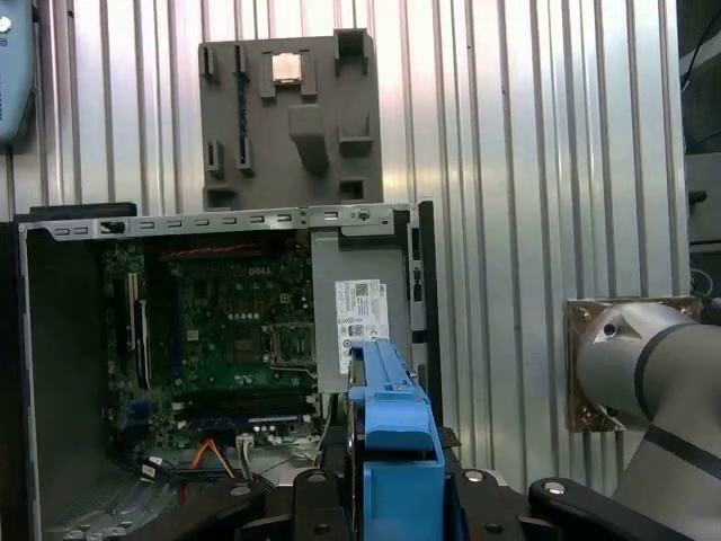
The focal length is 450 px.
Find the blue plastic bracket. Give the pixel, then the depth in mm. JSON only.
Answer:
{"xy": [394, 445], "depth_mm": 120}

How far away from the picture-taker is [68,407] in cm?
42.1

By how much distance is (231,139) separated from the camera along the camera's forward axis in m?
0.525

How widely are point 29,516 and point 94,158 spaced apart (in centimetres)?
38.1

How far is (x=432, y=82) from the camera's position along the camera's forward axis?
54.1 cm

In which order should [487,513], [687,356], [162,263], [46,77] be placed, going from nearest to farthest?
[487,513] < [687,356] < [162,263] < [46,77]

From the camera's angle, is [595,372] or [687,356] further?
[595,372]

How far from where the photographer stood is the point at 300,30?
53.7cm

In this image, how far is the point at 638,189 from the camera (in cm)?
54.7

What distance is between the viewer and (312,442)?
51.8cm

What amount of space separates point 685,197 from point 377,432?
0.602m

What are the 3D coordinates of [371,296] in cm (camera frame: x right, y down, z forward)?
(1.1, 1.8, 37.7)

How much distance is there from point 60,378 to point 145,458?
0.149 metres

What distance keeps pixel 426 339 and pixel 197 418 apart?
29.2 centimetres

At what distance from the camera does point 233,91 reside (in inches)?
20.72

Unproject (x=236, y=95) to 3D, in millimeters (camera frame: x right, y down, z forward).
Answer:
(-144, -213, 526)

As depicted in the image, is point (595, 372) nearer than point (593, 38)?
Yes

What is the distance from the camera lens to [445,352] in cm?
54.0
